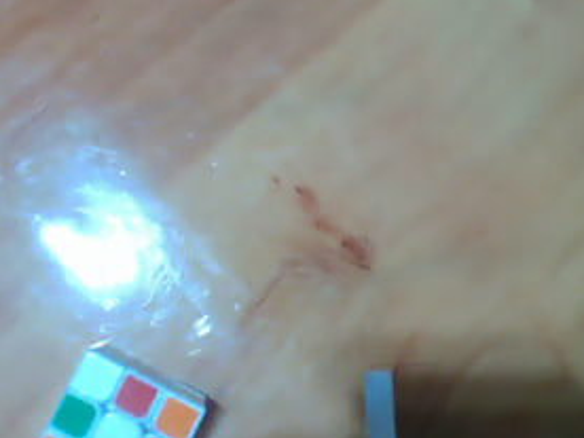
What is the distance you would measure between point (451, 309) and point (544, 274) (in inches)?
1.84

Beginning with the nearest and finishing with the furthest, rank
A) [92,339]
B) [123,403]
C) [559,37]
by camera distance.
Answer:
[123,403] < [92,339] < [559,37]

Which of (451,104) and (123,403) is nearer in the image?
(123,403)

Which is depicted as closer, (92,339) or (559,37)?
(92,339)

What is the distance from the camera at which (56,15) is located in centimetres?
44.8

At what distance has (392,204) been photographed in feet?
1.494

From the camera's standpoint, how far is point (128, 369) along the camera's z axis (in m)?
0.384

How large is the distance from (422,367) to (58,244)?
0.587ft

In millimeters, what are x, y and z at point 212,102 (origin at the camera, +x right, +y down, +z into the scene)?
(-37, -55, 452)

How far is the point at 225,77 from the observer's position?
0.454 metres

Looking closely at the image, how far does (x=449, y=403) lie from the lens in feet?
1.473

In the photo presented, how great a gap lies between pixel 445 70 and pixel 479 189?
58mm

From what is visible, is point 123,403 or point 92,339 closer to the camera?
point 123,403

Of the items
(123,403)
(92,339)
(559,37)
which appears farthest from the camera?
(559,37)

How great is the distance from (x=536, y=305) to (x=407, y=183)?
83 millimetres

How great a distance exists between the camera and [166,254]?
0.443 meters

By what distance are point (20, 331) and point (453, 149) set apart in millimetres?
220

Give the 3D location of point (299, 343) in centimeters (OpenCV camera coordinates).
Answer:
(0.4, 5.8, 44.5)

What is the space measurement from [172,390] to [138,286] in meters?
0.071

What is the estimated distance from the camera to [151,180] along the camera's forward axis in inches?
17.54

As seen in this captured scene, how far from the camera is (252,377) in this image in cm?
44.1

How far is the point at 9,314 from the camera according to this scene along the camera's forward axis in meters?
0.433

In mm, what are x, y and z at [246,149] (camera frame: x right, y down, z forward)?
(-21, -33, 451)
